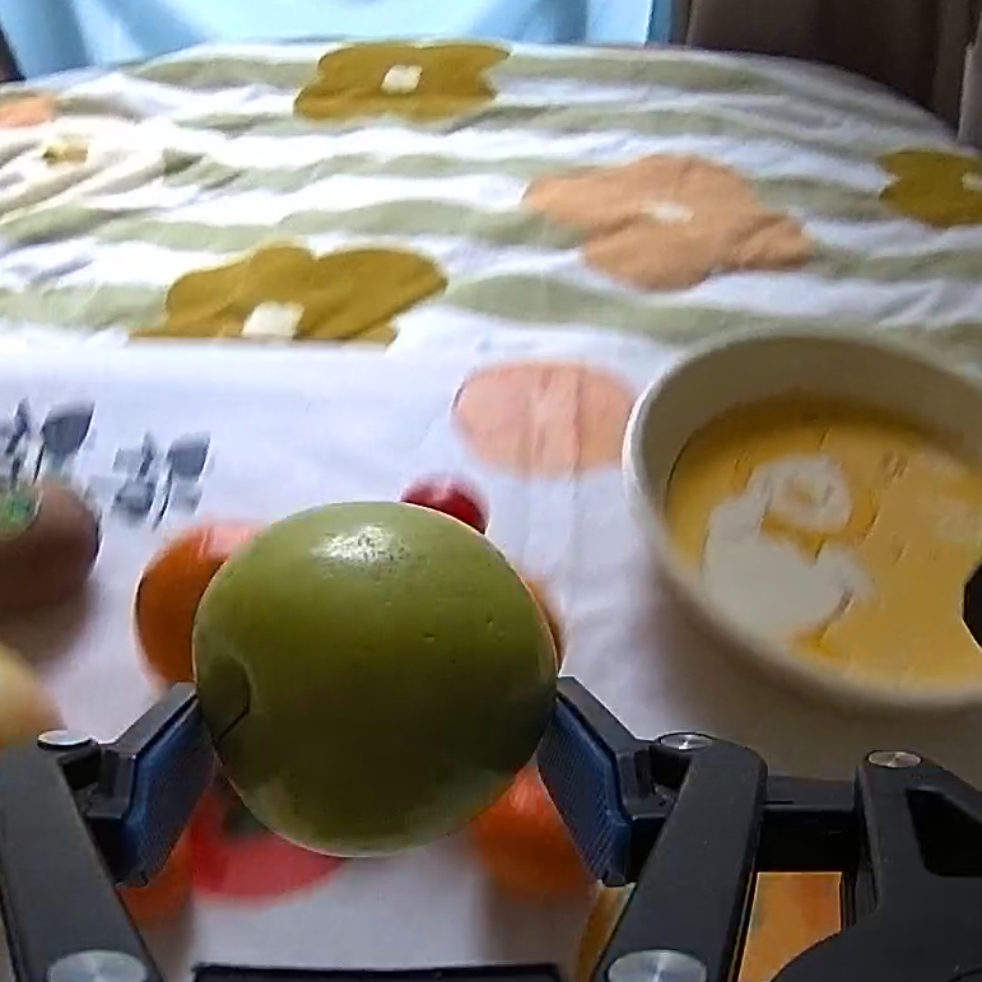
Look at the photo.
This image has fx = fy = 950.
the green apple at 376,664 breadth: 48 millimetres
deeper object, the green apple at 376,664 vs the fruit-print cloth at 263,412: the fruit-print cloth
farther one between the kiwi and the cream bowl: the cream bowl
